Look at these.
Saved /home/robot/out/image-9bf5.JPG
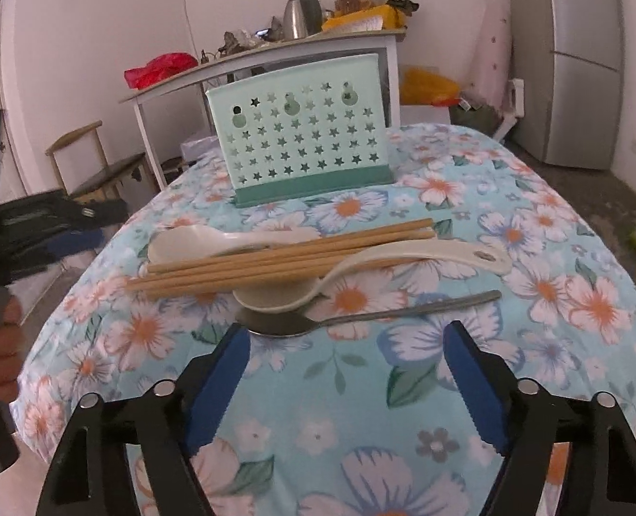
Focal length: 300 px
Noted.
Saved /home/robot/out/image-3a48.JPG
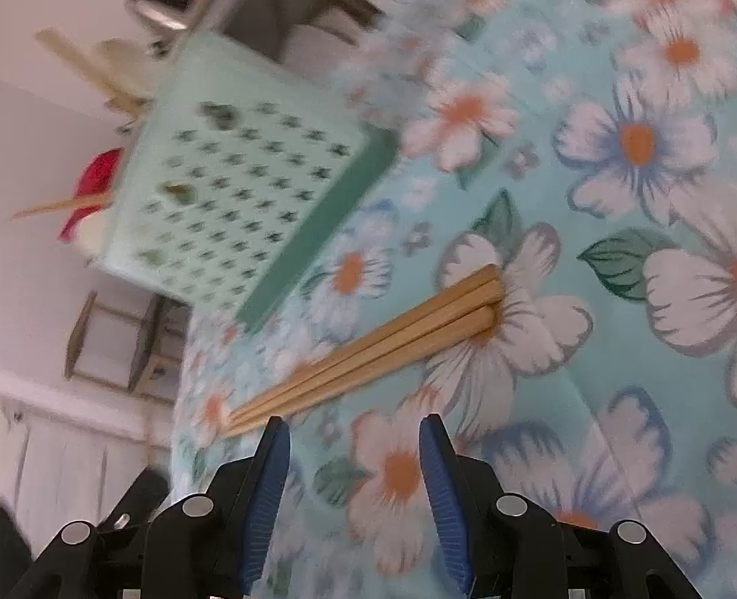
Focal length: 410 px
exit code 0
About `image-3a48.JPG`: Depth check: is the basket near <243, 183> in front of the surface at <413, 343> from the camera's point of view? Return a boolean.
False
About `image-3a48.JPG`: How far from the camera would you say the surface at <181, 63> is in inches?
6.8 inches
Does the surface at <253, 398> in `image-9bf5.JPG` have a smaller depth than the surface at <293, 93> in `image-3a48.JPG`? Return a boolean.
True
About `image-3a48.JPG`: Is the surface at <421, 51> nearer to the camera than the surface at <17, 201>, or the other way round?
The surface at <421, 51>
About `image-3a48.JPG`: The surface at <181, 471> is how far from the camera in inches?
12.3 inches
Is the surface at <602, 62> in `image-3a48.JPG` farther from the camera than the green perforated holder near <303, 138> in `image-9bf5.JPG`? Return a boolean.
False
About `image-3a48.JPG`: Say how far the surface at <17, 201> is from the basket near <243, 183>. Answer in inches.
81.6 inches
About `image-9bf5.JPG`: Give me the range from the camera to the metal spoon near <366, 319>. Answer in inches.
6.4 inches
